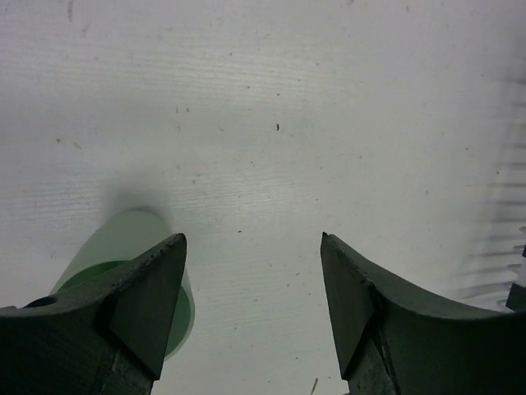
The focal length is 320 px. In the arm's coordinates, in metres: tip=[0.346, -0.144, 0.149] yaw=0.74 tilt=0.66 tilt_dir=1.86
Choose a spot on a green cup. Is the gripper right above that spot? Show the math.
Green cup: pixel (124, 248)
Going straight down, the gripper lands at: (204, 189)
Error right in the image ≈ -0.059 m
Error up in the image ≈ -0.013 m
Image right, in the arm's axes = (cos(yaw), sin(yaw)) = (cos(0.74), sin(0.74)) = (0.738, 0.674)
Image up, in the arm's axes = (-sin(yaw), cos(yaw)) = (-0.674, 0.738)
Move = error right × image right + error up × image up = -0.059 × (0.738, 0.674) + (-0.013) × (-0.674, 0.738) = (-0.035, -0.049) m
Target = tip + move = (0.346, -0.144) + (-0.035, -0.049) = (0.311, -0.193) m
Length of the move = √((-0.035)² + (-0.049)²) = 0.060 m
Lined up (within 0.02 m)? 0.060 ≥ 0.02, so no
